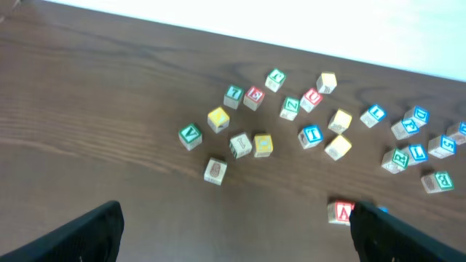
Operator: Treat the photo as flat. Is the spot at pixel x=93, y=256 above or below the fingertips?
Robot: below
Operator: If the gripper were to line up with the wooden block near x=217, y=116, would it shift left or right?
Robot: left
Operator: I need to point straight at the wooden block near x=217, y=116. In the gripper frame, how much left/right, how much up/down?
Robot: 3.2 cm left; 9.4 cm down
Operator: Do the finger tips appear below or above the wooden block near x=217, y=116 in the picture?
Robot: below
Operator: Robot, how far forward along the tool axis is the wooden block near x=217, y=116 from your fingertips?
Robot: 32.8 cm
